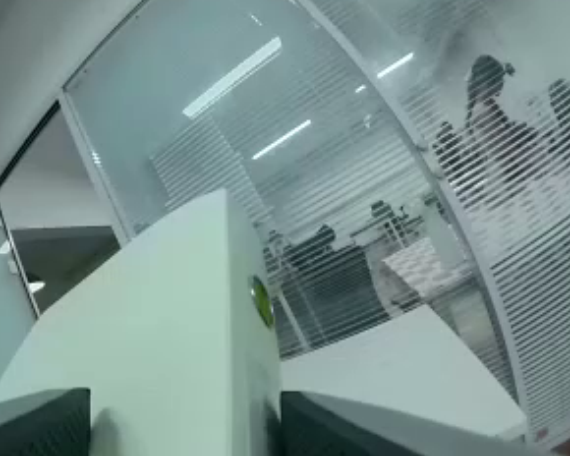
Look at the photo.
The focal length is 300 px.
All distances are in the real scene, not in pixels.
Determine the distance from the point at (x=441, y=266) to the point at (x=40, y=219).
243.6cm.
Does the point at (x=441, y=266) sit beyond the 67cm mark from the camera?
Yes.
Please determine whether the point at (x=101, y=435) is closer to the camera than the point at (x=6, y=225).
Yes.
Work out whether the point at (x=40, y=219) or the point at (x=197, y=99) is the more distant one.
The point at (x=40, y=219).
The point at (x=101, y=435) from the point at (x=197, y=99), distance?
110.9cm.
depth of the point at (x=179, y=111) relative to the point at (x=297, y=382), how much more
27.7cm.
